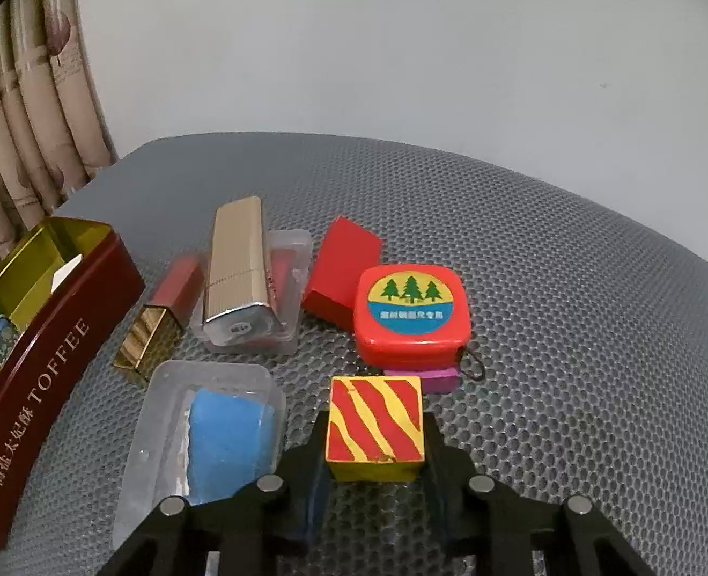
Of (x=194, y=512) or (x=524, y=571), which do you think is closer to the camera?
(x=524, y=571)

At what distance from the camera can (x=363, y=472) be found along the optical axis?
0.299ft

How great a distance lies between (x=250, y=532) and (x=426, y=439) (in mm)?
60

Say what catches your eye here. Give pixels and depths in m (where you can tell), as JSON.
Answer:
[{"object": "blue insert", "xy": [209, 438]}, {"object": "red-and-yellow striped cube", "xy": [374, 426], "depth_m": 0.093}, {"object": "gold bar", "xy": [236, 264]}, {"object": "red block", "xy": [345, 269]}, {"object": "red-and-gold lipstick", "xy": [157, 319], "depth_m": 0.185}, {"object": "red tape measure", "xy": [412, 312]}]

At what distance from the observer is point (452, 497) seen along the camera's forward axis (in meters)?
0.067

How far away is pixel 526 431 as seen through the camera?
14.2cm

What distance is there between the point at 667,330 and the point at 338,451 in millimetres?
254

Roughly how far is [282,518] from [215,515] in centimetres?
1.8

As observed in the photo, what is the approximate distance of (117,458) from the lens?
0.144 m

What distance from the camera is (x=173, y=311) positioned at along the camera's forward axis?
0.193 m

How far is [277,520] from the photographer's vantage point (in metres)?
0.061

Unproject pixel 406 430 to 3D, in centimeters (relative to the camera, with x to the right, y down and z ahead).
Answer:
(1.5, 4.3, 9.2)

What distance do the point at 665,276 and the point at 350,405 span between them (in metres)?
0.301

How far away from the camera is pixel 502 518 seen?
54 mm

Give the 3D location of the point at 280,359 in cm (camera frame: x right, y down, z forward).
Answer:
(-4.3, 4.1, 18.7)

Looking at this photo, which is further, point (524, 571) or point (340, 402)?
point (340, 402)

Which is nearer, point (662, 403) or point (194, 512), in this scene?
point (194, 512)

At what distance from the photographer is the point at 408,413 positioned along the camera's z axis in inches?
3.77
